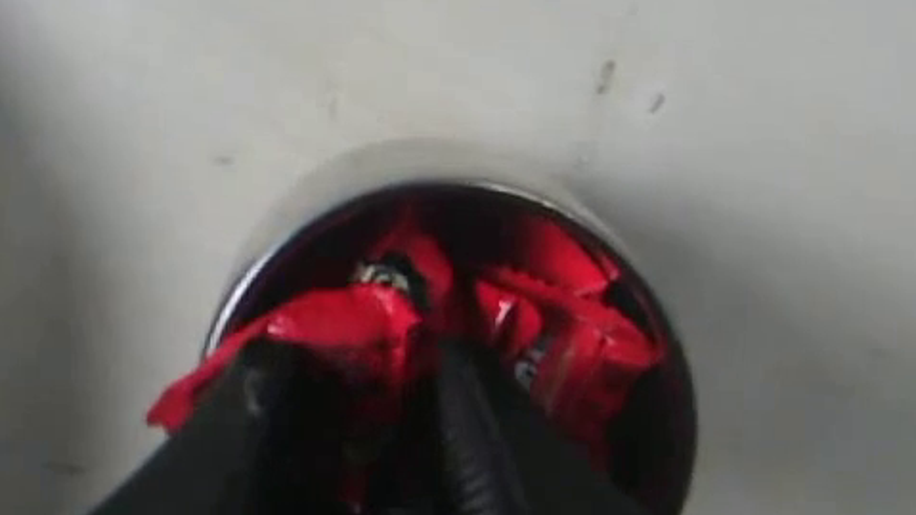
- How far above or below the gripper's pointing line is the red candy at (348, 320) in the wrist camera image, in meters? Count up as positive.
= 0.011
